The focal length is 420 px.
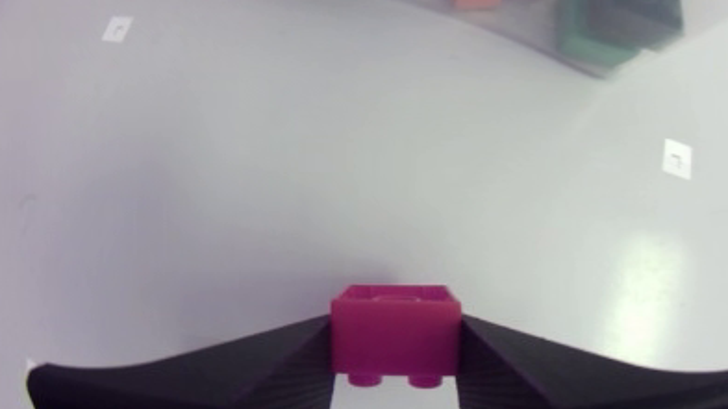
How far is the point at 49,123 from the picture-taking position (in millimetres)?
186

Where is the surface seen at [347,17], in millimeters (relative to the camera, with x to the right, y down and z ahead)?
(-8, -80, 169)

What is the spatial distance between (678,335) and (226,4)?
254 mm

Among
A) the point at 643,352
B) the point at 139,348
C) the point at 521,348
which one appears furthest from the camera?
the point at 139,348

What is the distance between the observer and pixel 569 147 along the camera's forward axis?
0.496ft

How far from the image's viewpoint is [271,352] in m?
0.07

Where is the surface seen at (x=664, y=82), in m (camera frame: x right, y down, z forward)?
(0.133, -0.056, 0.148)

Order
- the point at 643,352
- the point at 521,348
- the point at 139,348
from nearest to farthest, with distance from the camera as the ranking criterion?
the point at 521,348 → the point at 643,352 → the point at 139,348

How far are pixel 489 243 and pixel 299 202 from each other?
74mm

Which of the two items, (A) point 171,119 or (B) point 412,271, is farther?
(A) point 171,119

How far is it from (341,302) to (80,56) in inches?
8.26

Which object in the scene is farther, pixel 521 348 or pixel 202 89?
pixel 202 89

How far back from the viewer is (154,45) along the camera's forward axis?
0.18 meters

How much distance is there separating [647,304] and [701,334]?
0.04 metres

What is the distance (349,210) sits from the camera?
159 millimetres

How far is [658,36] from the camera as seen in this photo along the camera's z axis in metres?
0.10

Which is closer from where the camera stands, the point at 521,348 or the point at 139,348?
the point at 521,348

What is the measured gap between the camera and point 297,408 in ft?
0.22

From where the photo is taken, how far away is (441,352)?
9.4 centimetres

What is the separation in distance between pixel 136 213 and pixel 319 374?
131 mm

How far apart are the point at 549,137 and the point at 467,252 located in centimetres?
5.6

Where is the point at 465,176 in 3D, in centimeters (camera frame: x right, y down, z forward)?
(3.8, -1.1, 15.5)

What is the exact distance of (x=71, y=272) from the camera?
0.17m
